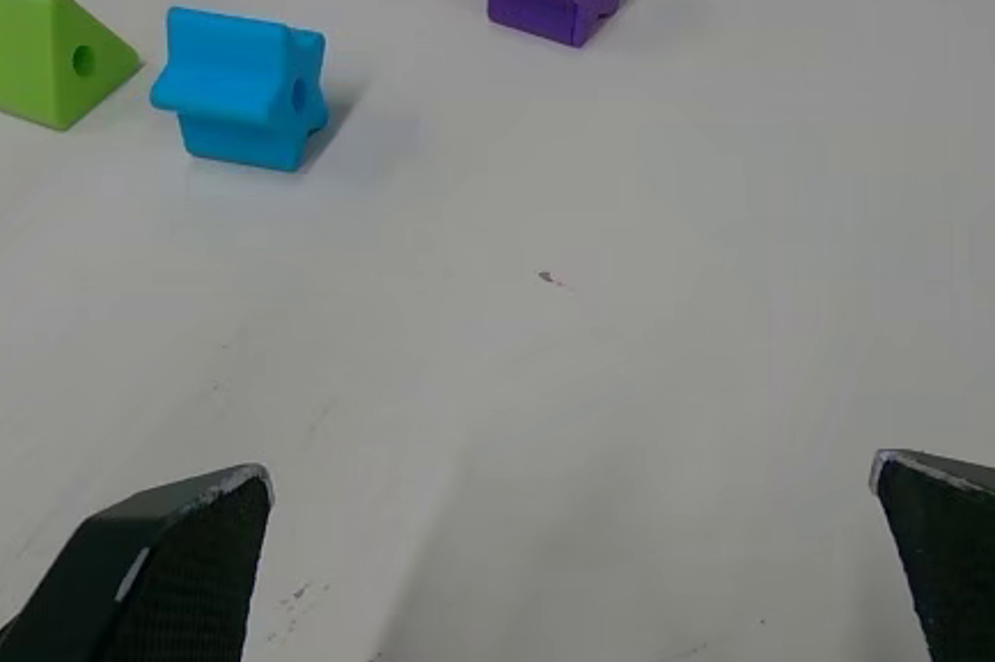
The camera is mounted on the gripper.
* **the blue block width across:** 37 mm
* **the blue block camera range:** 196 mm
